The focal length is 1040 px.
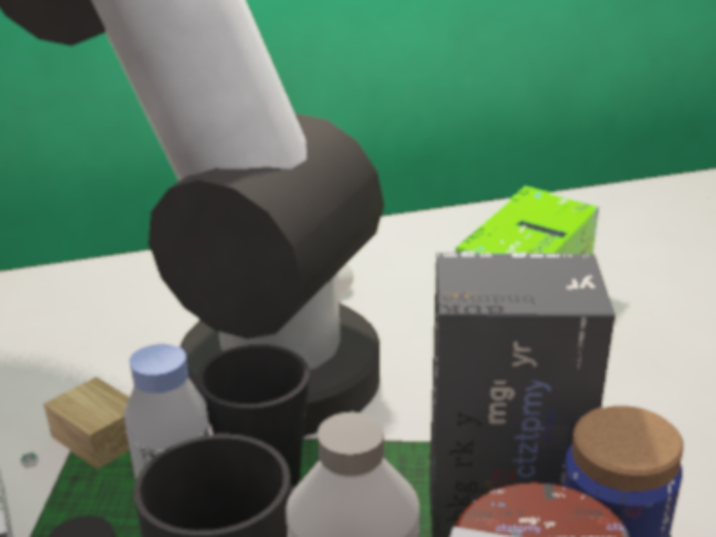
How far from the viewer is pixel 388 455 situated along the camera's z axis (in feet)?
2.26

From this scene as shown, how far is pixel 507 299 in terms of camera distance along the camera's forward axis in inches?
21.19

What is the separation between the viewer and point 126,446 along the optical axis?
69.7cm

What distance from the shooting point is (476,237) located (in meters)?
0.79

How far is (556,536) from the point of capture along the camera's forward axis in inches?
17.96

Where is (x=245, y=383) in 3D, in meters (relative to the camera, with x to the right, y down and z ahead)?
(-0.070, 0.072, 0.661)

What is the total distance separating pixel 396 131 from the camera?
1095 mm

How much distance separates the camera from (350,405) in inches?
27.99

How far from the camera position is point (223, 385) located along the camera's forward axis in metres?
0.65

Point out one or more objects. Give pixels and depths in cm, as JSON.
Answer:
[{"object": "cup", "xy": [259, 385], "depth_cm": 66.3}]

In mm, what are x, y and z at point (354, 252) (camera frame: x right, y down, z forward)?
(-2, -11, 706)
